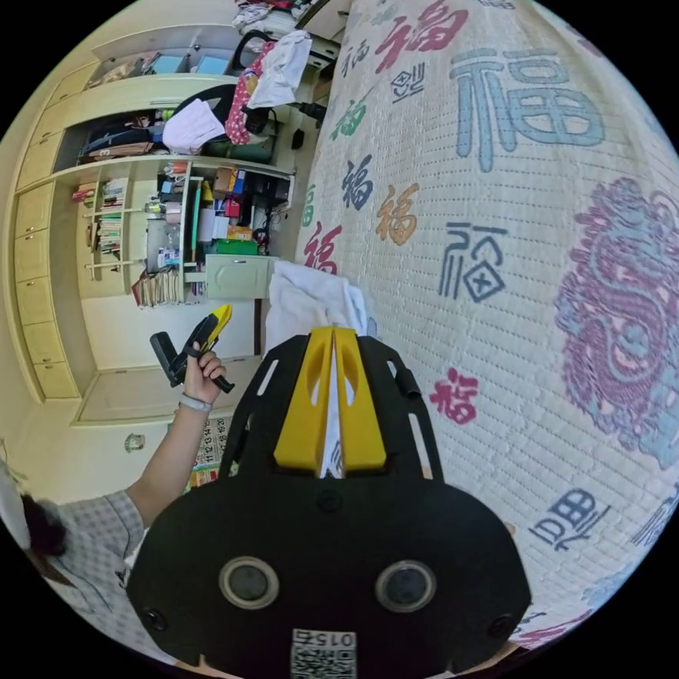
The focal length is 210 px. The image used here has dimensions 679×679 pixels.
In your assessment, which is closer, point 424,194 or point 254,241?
point 424,194

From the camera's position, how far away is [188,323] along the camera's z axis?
1969 millimetres

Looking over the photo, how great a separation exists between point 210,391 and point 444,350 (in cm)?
41.7

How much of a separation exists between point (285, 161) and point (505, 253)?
192.5 cm

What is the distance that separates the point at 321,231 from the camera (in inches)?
12.54

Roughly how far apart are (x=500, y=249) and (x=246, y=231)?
2.055 metres

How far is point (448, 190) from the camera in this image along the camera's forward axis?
0.140 meters

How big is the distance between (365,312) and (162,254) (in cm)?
204.0

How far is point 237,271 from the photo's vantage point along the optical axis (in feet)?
5.263

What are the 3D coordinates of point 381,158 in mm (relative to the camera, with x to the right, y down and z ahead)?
(49, -206, 194)

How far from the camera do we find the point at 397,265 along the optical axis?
0.652 feet

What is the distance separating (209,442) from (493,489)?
170.3 cm

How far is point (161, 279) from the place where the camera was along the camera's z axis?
50.23 inches

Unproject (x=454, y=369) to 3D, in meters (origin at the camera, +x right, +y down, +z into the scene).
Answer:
(0.094, 0.025, 0.161)

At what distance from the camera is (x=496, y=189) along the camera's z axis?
108 millimetres

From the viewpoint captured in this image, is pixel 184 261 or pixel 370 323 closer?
pixel 370 323

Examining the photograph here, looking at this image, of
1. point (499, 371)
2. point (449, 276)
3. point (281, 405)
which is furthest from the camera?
point (449, 276)

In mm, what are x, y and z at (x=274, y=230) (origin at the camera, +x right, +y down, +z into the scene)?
(-614, -1038, 1846)

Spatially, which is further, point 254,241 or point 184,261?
point 254,241

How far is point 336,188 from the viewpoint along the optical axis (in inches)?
10.88

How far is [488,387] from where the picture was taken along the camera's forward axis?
0.137m

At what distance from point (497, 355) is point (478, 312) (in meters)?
0.034

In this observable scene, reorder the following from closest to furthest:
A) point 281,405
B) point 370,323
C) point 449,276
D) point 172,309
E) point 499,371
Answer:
point 281,405, point 499,371, point 449,276, point 370,323, point 172,309
